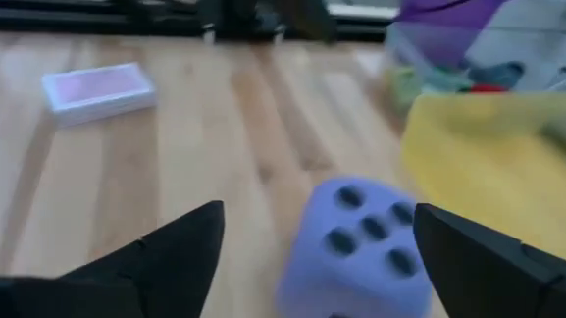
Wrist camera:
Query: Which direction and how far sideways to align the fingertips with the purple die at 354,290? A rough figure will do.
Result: 0.02 m right.
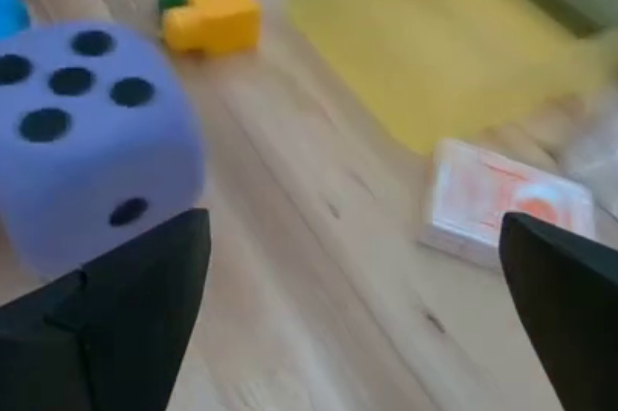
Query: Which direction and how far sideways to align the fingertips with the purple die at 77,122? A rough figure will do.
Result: 0.09 m left.
